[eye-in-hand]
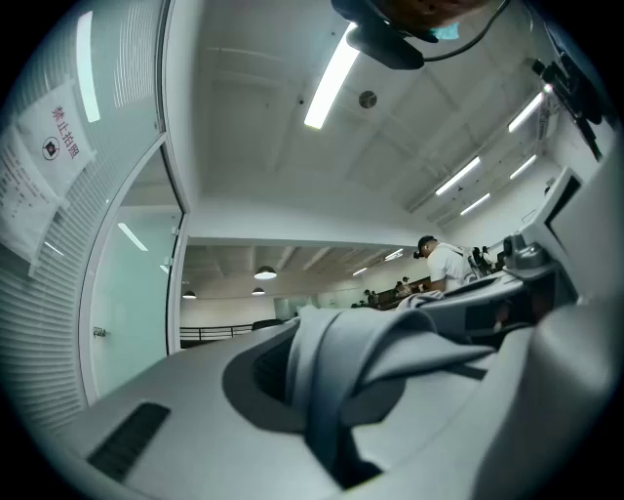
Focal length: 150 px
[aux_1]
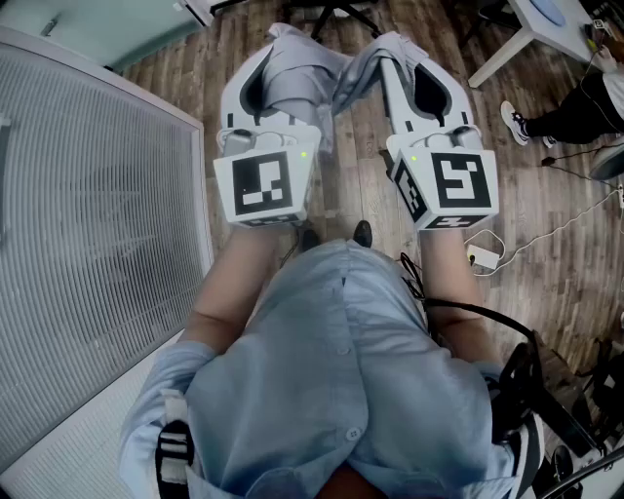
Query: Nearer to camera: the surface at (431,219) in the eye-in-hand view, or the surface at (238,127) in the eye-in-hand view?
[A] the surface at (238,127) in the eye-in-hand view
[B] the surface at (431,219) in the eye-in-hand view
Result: A
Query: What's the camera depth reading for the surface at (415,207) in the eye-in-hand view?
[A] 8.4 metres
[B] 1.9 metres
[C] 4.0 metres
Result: C
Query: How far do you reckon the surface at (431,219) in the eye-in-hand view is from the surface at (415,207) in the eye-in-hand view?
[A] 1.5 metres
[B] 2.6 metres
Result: A
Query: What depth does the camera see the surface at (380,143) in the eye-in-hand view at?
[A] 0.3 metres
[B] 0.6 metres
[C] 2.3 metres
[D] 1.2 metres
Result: C
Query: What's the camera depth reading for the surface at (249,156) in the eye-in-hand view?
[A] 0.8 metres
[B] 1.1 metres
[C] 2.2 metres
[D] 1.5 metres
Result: C
